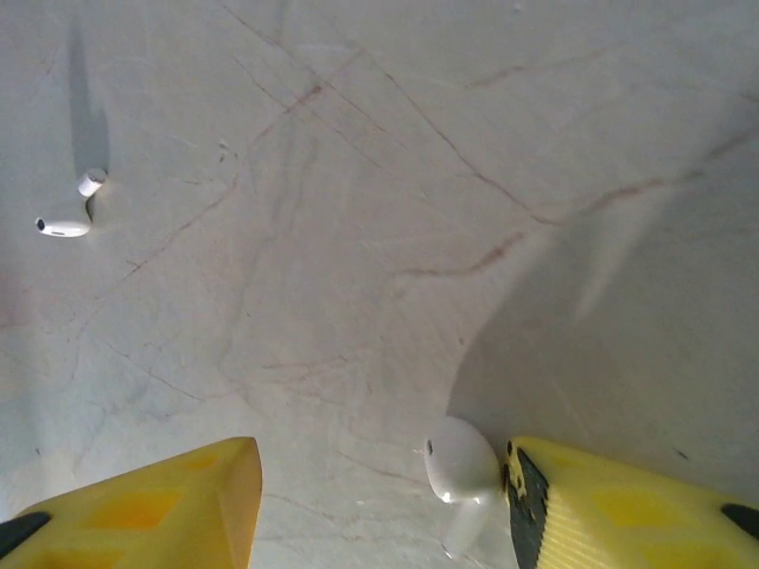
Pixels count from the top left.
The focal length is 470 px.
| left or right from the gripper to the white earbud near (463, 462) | right |
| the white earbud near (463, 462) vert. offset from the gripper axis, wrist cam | down: 2 mm |
